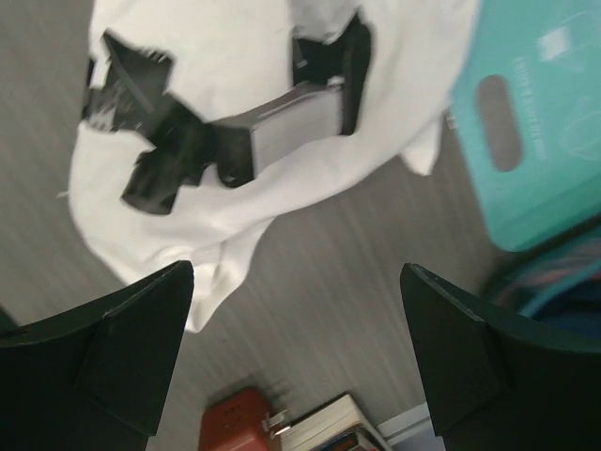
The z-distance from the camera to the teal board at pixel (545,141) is 0.313 m.
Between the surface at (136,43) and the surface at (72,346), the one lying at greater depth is the surface at (136,43).
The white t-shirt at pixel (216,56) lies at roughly 0.237 m from the camera.
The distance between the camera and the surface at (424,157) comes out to 0.290 m.
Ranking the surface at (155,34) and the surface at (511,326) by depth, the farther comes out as the surface at (155,34).
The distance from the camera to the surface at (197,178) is 0.244 m.
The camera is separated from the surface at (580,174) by 0.328 m.
